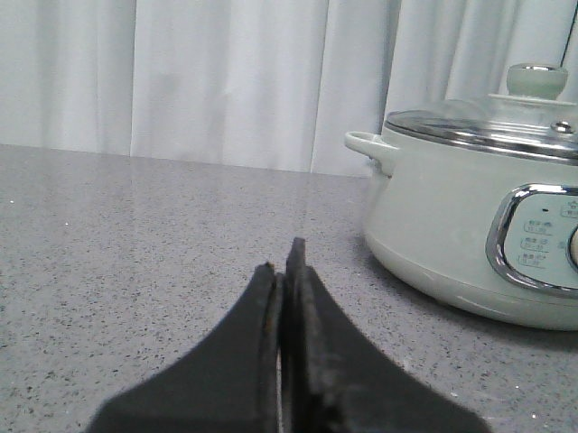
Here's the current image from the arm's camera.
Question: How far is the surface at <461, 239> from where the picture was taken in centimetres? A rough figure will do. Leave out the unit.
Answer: 32

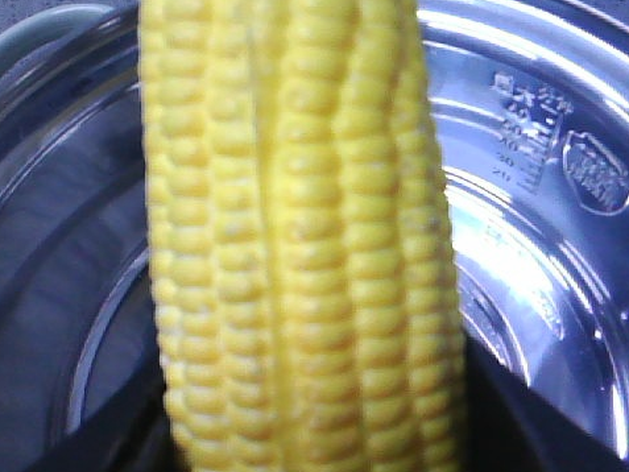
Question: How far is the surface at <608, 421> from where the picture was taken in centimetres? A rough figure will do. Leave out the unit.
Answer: 20

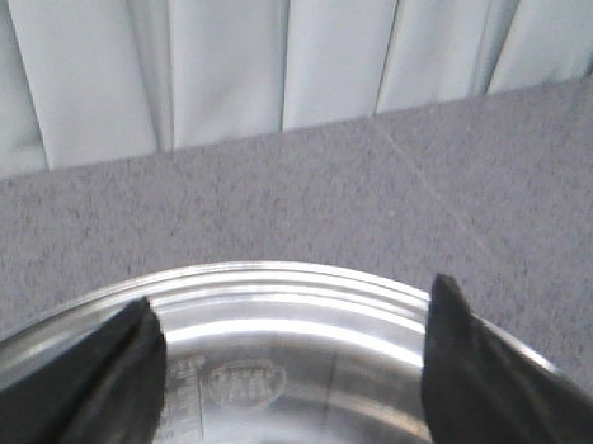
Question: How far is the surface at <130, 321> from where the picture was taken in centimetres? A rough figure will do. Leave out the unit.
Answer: 10

